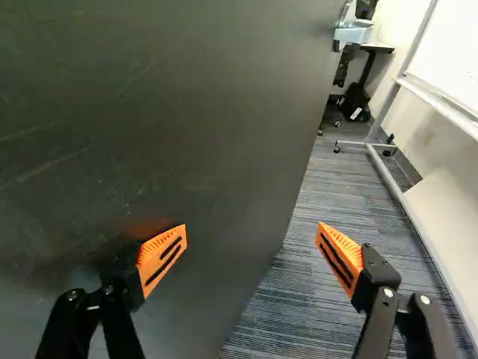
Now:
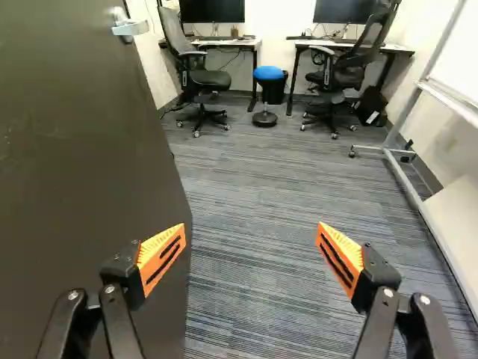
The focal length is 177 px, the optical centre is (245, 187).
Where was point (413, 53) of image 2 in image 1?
[393, 50]
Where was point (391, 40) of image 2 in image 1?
[372, 38]
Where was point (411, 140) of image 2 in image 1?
[392, 135]
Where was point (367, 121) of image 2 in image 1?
[351, 117]
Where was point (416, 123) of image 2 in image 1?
[396, 118]
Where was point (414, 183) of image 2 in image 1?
[395, 176]
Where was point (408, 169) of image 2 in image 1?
[390, 162]
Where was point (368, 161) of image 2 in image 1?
[352, 155]
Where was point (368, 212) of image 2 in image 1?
[352, 205]
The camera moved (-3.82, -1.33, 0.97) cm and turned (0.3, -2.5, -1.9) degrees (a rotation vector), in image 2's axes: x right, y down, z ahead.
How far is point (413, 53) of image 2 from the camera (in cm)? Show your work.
Match in image 1: (393, 50)
Lens distortion: too large to triangulate
Depth by eye ≈ 177.2 cm
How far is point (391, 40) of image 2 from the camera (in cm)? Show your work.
Match in image 1: (372, 38)
Lens distortion: too large to triangulate
Depth by eye ≈ 211.0 cm
